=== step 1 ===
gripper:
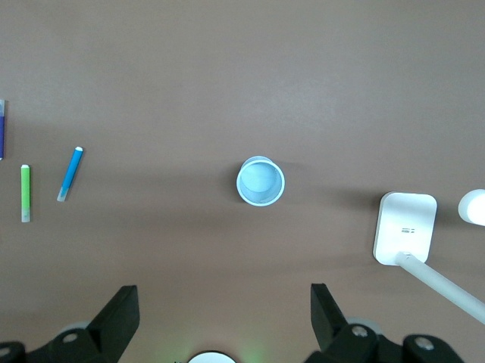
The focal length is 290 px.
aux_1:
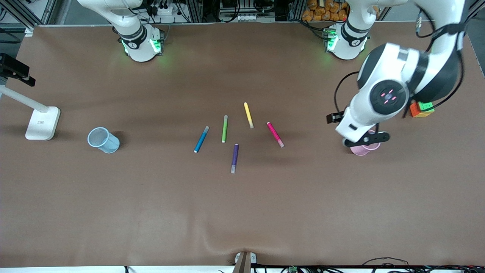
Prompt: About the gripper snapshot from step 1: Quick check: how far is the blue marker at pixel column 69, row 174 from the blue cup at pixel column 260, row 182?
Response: around 42.4 centimetres

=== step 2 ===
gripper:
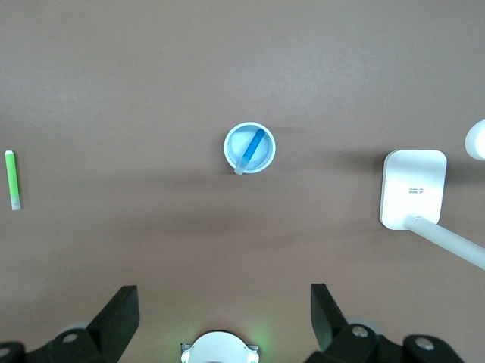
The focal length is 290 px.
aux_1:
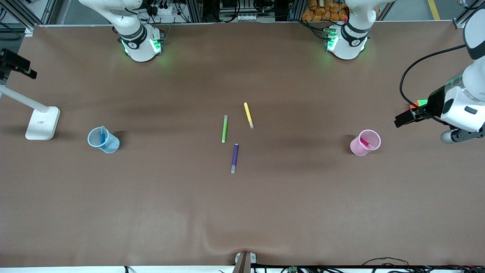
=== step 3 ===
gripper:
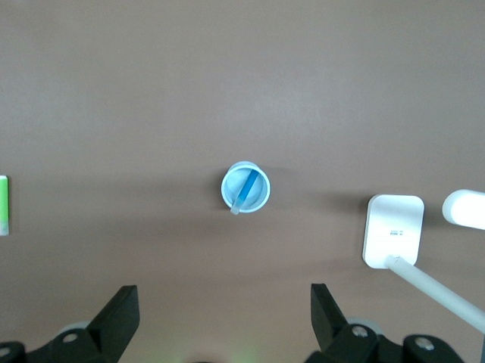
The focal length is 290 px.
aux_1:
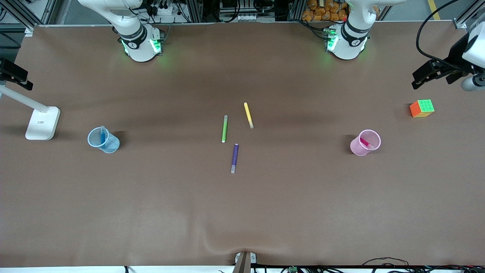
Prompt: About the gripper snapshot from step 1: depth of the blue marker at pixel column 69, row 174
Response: around 64.4 centimetres

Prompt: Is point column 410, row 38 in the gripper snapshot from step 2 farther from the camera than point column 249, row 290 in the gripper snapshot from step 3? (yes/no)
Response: no

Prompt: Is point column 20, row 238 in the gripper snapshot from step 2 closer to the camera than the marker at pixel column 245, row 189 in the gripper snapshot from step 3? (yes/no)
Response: no

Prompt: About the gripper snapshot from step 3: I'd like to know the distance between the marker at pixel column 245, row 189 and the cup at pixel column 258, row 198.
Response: around 3.3 centimetres

